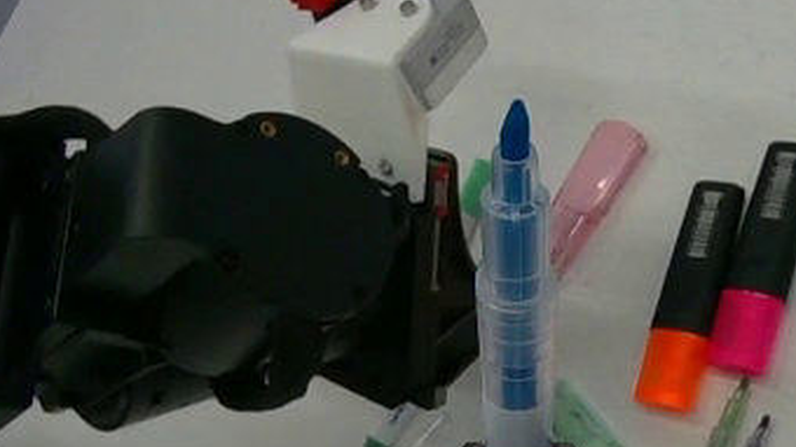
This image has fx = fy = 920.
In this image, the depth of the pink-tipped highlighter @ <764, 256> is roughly 38.7 centimeters.
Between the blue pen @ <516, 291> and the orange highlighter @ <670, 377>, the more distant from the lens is the orange highlighter.
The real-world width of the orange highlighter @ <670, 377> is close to 2.4 centimeters.
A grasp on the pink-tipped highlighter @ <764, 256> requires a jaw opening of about 2.6 centimeters.
